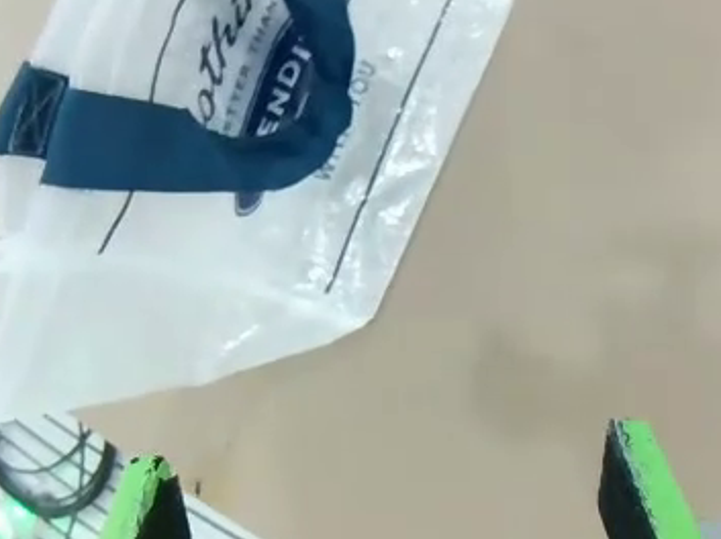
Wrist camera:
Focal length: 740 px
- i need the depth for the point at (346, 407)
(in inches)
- It's roughly 19.5 inches from the lens.
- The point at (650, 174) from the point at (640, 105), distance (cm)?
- 4.7 centimetres
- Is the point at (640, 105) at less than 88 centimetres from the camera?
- yes
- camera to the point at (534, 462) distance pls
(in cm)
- Roughly 44.6 centimetres from the viewpoint.
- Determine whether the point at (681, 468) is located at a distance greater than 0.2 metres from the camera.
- yes
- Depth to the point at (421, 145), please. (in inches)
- It's 19.4 inches away.
